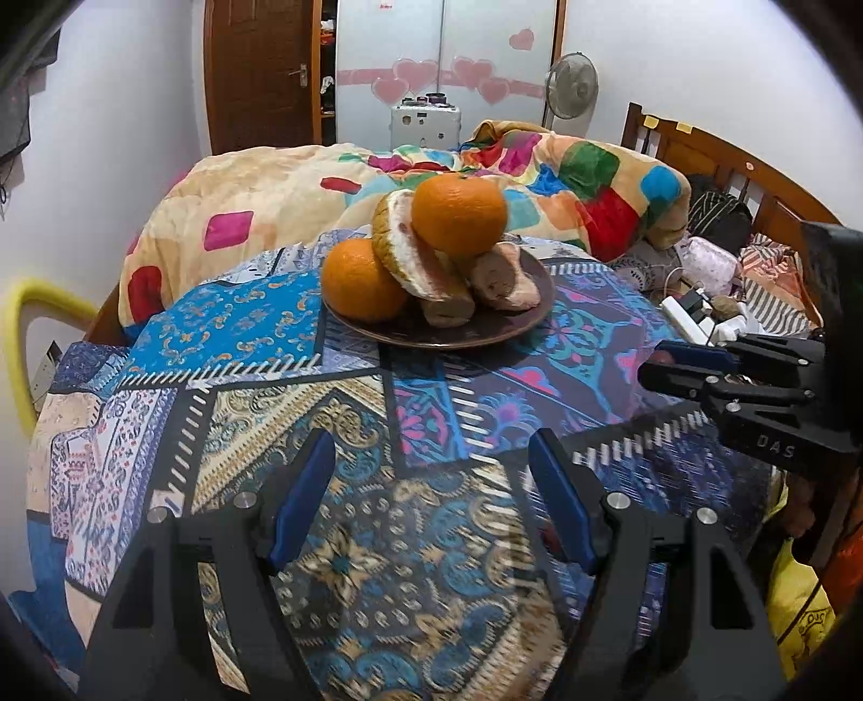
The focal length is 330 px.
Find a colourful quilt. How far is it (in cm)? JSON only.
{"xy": [591, 196], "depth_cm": 61.5}
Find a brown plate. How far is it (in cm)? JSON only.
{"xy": [490, 327], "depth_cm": 23.6}
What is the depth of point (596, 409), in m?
0.195
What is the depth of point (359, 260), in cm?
20.3
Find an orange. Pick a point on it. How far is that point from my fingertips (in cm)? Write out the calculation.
Where the fingertips would meet: at (432, 434), depth: about 13.1 cm
Orange: at (357, 288), depth: about 20.4 cm
Ahead = object depth - fingertip depth = 20.4 - 13.1 = 7.3 cm
Right of the fingertips: about -4.7 cm
Down from the fingertips: about -7.2 cm
Distance = sqrt(ahead^2 + right^2 + down^2) = sqrt(7.3^2 + (-4.7)^2 + (-7.2)^2) = 11.3 cm
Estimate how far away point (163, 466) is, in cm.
14.5
